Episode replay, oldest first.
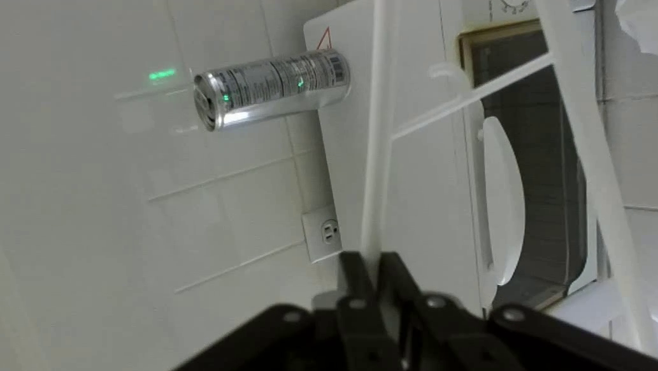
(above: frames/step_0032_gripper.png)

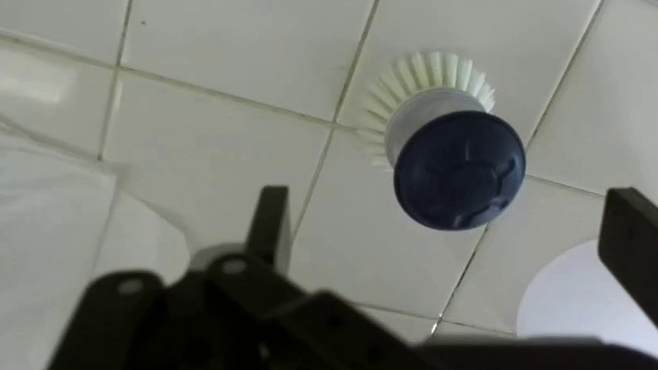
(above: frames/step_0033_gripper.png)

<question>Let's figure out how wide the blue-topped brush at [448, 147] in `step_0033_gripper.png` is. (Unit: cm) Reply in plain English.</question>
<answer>To grasp the blue-topped brush at [448, 147] in `step_0033_gripper.png`, the gripper must open about 4.7 cm.</answer>
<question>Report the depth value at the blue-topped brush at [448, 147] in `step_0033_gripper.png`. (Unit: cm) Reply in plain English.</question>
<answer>Along the camera's viewing axis, the blue-topped brush at [448, 147] in `step_0033_gripper.png` is 23.9 cm out.</answer>
